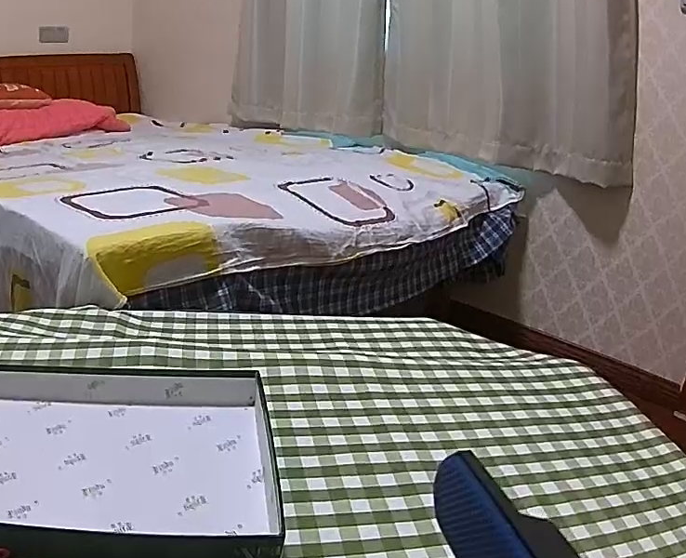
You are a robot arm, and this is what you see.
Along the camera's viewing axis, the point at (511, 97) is 1.65 m out.
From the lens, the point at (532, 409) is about 0.57 m away.
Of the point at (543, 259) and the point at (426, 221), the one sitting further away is the point at (543, 259).
